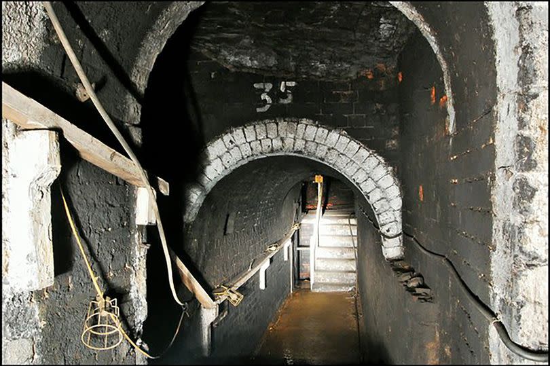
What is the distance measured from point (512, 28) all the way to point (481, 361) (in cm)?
146

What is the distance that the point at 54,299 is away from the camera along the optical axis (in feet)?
6.17

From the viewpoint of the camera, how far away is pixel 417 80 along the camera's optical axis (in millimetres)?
3594

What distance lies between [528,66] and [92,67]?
1884mm

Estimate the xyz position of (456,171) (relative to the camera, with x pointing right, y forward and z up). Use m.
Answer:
(1.09, 2.62, 0.07)

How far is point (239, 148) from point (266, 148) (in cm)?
28

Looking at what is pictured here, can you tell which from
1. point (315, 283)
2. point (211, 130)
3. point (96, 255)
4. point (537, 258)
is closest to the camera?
point (537, 258)

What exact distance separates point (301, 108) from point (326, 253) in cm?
866

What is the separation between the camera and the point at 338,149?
4.57 m

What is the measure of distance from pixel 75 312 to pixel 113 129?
2.83 ft

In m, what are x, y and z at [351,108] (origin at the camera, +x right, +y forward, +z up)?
(0.81, 4.61, 0.78)

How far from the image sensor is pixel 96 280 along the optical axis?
2.17m

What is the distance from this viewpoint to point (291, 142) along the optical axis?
4.54 metres

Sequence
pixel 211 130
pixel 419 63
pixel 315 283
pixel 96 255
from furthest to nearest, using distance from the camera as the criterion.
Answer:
pixel 315 283 > pixel 211 130 > pixel 419 63 > pixel 96 255

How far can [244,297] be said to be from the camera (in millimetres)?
6352

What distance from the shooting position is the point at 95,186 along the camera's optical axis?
7.15ft

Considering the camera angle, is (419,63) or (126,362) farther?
(419,63)

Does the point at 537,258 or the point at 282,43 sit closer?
the point at 537,258

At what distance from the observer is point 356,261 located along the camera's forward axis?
10805mm

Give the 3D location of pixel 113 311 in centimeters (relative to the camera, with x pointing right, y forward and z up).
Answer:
(-84, 227, -67)

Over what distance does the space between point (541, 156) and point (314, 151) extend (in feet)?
10.2

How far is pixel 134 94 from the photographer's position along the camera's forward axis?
250cm

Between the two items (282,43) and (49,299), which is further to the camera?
(282,43)
